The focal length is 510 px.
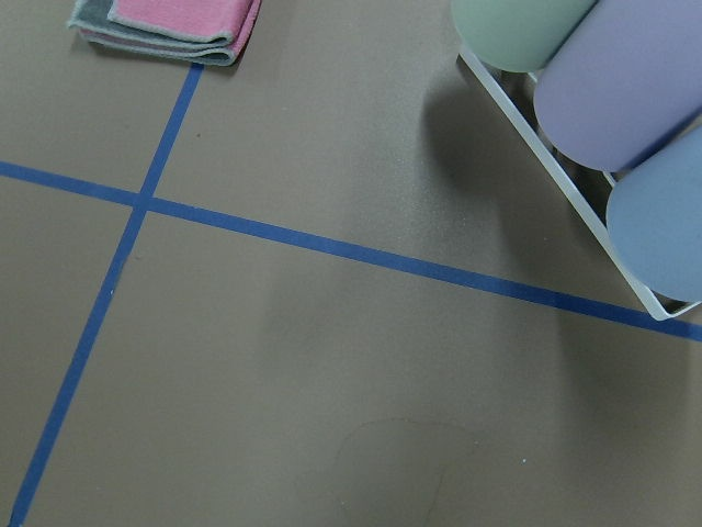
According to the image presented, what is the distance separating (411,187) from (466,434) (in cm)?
16.0

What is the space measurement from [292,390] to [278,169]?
0.148 meters

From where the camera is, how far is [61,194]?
0.353 m

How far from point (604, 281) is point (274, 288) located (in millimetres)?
209

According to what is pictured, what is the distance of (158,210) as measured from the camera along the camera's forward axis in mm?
346

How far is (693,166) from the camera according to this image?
21.4cm

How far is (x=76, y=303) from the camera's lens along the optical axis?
1.087 ft

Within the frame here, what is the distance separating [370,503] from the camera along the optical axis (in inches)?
11.49

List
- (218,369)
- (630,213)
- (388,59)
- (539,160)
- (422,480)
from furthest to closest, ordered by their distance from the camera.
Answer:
1. (388,59)
2. (539,160)
3. (218,369)
4. (422,480)
5. (630,213)

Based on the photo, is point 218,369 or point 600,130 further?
point 218,369

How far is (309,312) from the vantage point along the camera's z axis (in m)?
0.322

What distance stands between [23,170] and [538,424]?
1.259 feet

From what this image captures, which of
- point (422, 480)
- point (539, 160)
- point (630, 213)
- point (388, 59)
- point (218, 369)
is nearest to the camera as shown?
point (630, 213)

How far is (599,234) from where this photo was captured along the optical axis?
0.321 m

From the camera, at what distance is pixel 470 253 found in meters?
0.327

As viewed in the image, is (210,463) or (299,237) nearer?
(210,463)

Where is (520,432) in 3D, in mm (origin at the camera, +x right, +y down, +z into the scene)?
(100, 100, 298)

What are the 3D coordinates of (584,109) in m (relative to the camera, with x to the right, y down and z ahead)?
(0.115, -0.075, 0.250)

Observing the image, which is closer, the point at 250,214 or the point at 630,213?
the point at 630,213

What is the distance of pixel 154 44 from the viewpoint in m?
0.371

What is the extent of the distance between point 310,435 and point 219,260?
0.126 m

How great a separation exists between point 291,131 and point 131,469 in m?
0.240

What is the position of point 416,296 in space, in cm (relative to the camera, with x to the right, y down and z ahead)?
(4.1, 2.2, 32.1)
